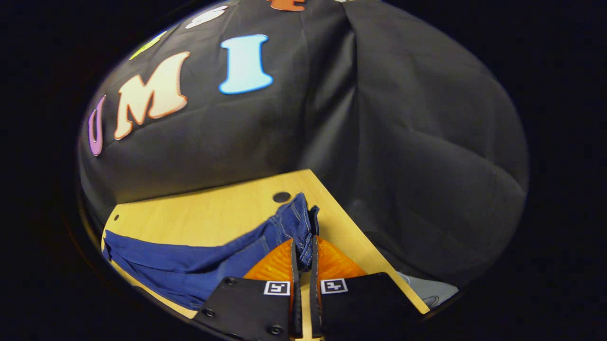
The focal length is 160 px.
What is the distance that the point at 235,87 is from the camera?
35.3 cm

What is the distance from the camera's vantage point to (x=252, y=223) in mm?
346

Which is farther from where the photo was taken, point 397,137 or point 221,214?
point 397,137

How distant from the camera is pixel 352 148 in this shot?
0.61 m

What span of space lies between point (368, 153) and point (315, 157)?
0.22 metres

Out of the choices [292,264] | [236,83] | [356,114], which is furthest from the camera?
[356,114]

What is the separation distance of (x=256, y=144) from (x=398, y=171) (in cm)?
51.0

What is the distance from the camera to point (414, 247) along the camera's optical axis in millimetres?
451

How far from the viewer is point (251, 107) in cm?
40.1

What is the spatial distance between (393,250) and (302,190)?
1.910 feet

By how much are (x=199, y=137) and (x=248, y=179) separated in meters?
0.24

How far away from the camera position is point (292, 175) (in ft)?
1.79

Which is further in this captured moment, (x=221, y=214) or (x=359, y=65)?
(x=359, y=65)

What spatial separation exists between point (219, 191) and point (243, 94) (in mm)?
377

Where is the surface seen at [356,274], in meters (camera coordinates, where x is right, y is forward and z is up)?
(0.032, 0.070, -0.070)

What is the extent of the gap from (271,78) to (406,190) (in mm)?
636

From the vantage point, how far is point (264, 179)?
1.763ft

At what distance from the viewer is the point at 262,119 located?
431mm

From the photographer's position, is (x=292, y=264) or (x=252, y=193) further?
(x=252, y=193)

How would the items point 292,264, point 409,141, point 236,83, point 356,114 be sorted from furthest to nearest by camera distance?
point 356,114 → point 409,141 → point 236,83 → point 292,264

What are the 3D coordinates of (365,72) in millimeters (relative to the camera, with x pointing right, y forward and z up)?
(246, 444, 465)

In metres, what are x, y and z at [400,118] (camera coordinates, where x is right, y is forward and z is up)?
(0.335, 0.421, 0.220)

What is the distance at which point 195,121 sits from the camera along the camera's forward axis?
35.3 centimetres
